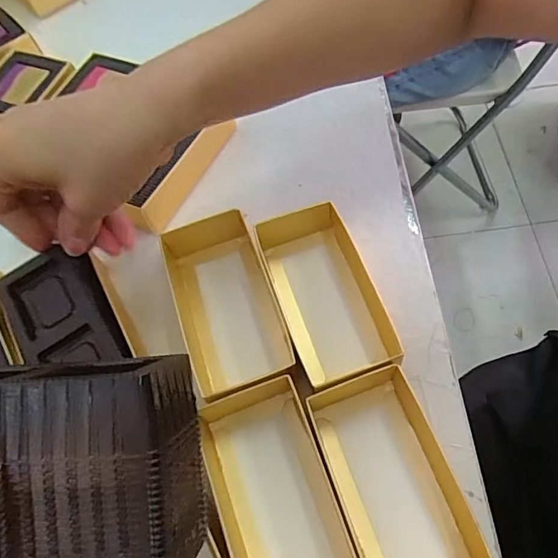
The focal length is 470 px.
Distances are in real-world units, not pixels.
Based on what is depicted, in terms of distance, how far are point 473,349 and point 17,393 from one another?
96.9 cm

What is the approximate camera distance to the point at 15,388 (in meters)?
0.172

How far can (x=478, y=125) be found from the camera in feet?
2.744

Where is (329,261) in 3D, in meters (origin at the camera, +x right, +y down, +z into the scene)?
(0.036, -0.012, 0.323)

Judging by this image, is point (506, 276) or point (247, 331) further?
point (506, 276)

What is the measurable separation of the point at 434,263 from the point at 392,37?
87.0 cm

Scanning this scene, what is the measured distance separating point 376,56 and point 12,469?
0.899ft

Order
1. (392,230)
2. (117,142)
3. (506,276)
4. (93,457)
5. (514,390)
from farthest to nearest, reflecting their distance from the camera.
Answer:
(506,276) → (514,390) → (392,230) → (117,142) → (93,457)

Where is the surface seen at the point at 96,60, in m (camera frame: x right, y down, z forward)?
(-0.143, -0.173, 0.400)

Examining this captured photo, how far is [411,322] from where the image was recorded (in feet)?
0.981

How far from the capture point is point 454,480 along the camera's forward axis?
0.253m

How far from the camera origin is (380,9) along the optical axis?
0.269 m

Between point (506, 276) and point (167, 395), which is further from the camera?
point (506, 276)

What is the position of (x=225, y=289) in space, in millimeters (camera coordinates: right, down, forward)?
(-35, 8, 327)

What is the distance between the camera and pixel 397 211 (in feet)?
1.113

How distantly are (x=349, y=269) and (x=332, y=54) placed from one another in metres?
0.131

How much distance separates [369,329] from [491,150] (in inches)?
43.39

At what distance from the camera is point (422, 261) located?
31.9 cm

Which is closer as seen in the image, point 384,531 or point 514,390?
point 384,531

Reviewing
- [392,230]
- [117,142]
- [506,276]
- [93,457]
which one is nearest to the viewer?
[93,457]

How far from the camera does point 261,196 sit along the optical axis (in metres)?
0.358

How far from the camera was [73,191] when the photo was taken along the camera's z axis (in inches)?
9.96

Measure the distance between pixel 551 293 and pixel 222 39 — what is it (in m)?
1.025
